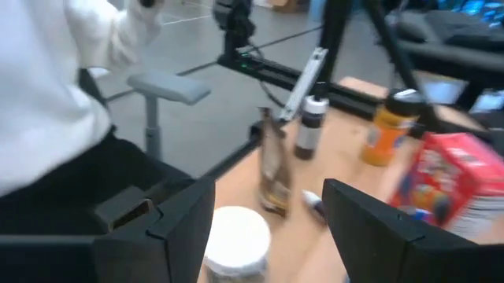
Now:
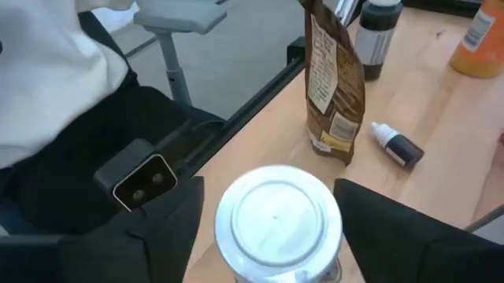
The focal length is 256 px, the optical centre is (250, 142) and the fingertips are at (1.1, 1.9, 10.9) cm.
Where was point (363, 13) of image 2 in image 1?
[302, 115]
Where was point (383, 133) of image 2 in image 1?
[311, 198]
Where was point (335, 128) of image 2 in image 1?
[276, 191]
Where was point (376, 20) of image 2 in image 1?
[310, 121]
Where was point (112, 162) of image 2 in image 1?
[110, 201]
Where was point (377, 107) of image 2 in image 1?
[309, 180]
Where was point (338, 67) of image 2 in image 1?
[280, 153]
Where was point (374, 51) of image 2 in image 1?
[309, 141]
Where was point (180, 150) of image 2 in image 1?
[162, 198]
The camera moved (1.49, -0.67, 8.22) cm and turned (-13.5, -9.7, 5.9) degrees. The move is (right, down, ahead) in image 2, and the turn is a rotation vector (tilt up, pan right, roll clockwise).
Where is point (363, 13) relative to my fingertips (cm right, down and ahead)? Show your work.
In image 1: (302, 115)
Lens distortion: small
Without the rotation = (302, 115) rotated by (13.5, 9.7, -5.9) degrees = (347, 40)
Disparity in y = 40 − 13 = 27 px
Pixels from centre = 40 − 142 = -102 px
Depth = (focal length × move down − pixels from centre × move ahead) / disparity = (256 × (-0.67) − (-102) × 8.22) / 27 = (-171.52 − (-838.44)) / 27 = 666.92 / 27 = 24.7 cm
Right of the camera ≈ 11.0 cm
Down from the camera ≈ -12.6 cm
Offset = (right, down, depth) − fingertips = (11.0, -12.6, 24.7) − (1.1, 1.9, 10.9) = (9.9, -14.5, 13.8) cm
Between the fingers? no
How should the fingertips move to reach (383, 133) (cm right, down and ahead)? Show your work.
In image 1: (311, 198)
Lens distortion: small
Without the rotation = (311, 198) rotated by (13.5, 9.7, -5.9) degrees = (360, 129)
Disparity in x = 360 − 383 = -23 px
Pixels from centre = 360 − 250 = 110 px
Depth = (focal length × move right − pixels from centre × move ahead) / disparity = (256 × 1.49 − 110 × 8.22) / (-23) = (381.44 − 904.2) / (-23) = -522.76 / (-23) = 22.7 cm
Right of the camera = (x − centre x) × depth / focal length = (383 − 250) × 22.7 / 256 = 11.8 cm
Down from the camera = (y − centre y) × depth / focal length = (133 − 142) × 22.7 / 256 = -0.8 cm
Offset = (right, down, depth) − fingertips = (11.8, -0.8, 22.7) − (1.1, 1.9, 10.9) = (10.7, -2.7, 11.8) cm
Between the fingers? no
